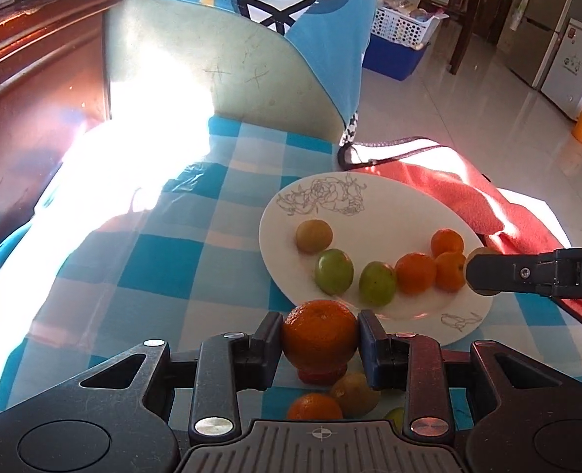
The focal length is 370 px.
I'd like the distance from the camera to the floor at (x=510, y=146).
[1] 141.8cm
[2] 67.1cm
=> 1
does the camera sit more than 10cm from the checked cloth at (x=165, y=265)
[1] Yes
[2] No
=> 1
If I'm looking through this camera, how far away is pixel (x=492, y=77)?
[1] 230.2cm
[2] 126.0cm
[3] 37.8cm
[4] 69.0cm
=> 1
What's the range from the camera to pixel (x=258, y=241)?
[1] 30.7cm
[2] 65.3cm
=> 1
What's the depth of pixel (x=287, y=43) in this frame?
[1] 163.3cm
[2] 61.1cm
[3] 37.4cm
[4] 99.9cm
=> 3
